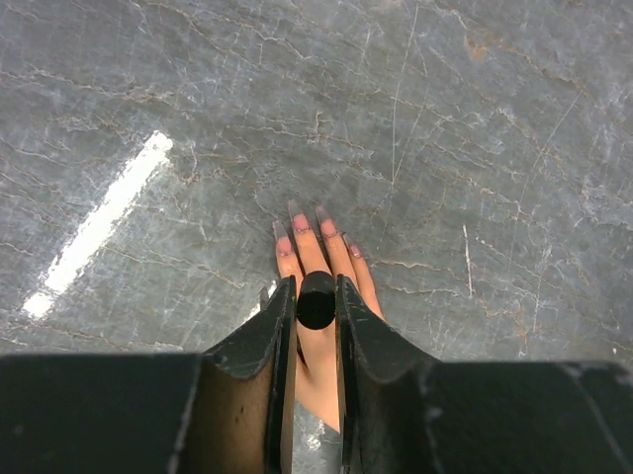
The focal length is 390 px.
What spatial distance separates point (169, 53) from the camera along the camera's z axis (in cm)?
23.4

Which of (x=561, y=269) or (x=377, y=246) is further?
(x=561, y=269)

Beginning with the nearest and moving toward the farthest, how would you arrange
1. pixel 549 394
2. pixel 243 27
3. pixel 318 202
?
pixel 549 394 → pixel 243 27 → pixel 318 202

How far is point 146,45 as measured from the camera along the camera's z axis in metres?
0.23

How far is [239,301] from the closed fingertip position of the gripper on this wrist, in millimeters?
143

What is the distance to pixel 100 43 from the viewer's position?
0.729ft

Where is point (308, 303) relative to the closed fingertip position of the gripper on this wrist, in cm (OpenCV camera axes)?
(-0.4, 0.6, -0.2)

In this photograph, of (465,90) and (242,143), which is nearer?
(242,143)

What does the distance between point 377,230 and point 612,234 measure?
0.842 feet

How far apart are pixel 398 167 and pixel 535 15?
16.7 cm

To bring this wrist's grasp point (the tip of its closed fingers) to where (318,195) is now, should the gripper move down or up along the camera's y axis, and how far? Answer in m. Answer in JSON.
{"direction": "up", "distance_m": 0.050}

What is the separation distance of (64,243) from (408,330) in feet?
0.85

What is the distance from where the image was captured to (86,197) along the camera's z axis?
0.772 ft

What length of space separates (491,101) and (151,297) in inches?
11.60

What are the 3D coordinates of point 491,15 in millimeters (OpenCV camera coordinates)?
(129, -171, 293)

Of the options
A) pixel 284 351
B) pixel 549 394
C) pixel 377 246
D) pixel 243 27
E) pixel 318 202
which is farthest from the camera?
pixel 377 246

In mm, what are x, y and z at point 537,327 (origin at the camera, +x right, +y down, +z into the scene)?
(208, 86, 371)

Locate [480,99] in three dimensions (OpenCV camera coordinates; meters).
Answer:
(0.125, -0.110, 0.304)

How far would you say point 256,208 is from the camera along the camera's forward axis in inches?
10.56

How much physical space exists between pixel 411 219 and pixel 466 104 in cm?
10.0

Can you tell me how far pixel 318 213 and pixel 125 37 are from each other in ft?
0.53

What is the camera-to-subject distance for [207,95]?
0.24 meters

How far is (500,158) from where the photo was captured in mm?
321

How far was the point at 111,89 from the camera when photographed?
0.23m

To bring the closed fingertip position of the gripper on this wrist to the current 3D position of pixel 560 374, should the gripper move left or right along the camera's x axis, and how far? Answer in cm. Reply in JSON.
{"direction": "right", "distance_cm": 2.2}

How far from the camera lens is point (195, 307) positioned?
269mm

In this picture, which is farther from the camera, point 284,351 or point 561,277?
point 561,277
